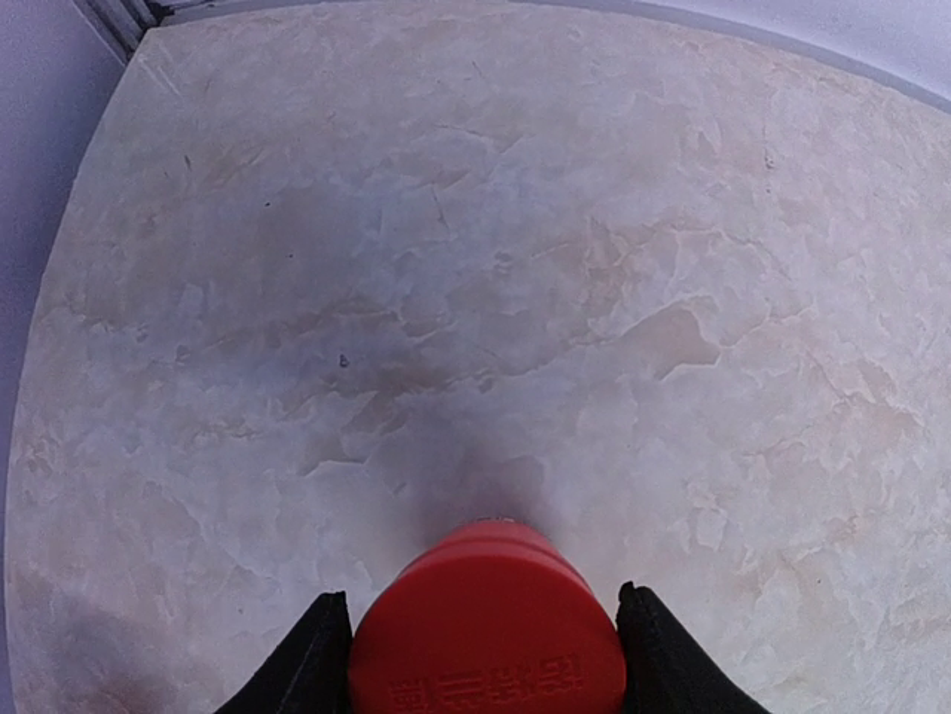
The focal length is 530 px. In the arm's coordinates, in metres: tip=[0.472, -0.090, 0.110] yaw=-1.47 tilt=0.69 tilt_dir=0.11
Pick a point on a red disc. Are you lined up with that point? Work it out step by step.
Red disc: at (491, 625)
Going straight down, the gripper lands at: (484, 617)
Gap right in the picture ≈ 0.001 m
Gap up in the picture ≈ 0.004 m
Picture right, in the arm's axes = (cos(yaw), sin(yaw)) = (cos(-1.47), sin(-1.47)) = (0.101, -0.995)
Picture up, in the arm's axes = (-sin(yaw), cos(yaw)) = (0.995, 0.101)
Move = gap right × picture right + gap up × picture up = 0.001 × (0.101, -0.995) + 0.004 × (0.995, 0.101) = (0.004, -0.001) m
New position = tip + move = (0.472, -0.090) + (0.004, -0.001) = (0.476, -0.091) m
Length of the move = √(0.004² + (-0.001)²) = 0.004 m
Lined up (within 0.02 m)? 0.004 < 0.02, so yes
